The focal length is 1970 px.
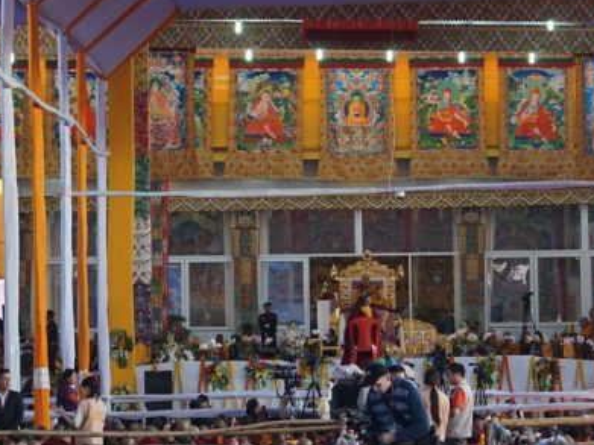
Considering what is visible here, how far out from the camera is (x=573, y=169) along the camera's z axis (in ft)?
130

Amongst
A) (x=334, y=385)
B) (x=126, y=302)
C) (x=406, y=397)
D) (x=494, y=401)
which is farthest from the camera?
(x=126, y=302)

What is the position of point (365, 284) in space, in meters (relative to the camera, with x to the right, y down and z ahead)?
(1.38, 1.26, 40.34)

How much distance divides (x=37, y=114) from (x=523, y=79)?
14.8m

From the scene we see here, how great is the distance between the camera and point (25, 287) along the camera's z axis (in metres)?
40.9

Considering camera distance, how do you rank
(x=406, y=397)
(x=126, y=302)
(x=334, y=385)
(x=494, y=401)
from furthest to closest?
1. (x=126, y=302)
2. (x=494, y=401)
3. (x=334, y=385)
4. (x=406, y=397)

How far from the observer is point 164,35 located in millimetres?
39071

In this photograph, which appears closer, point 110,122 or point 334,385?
point 334,385

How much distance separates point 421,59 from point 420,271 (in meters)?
4.46

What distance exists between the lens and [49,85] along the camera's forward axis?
40708 mm

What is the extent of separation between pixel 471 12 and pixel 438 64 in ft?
4.08

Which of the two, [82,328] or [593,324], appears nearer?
[82,328]

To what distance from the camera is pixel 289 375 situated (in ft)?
103

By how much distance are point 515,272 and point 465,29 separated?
5185 millimetres

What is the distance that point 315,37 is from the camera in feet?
129

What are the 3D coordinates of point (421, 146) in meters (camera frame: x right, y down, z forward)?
(2.51, -1.54, 39.96)

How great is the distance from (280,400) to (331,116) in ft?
36.8

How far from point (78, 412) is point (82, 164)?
41.6 ft

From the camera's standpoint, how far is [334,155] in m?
39.6

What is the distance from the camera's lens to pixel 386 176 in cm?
3977

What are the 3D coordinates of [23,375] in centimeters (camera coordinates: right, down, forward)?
(-462, 260, 3314)

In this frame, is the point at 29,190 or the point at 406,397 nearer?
the point at 406,397

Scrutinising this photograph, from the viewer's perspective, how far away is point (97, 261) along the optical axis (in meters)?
33.8
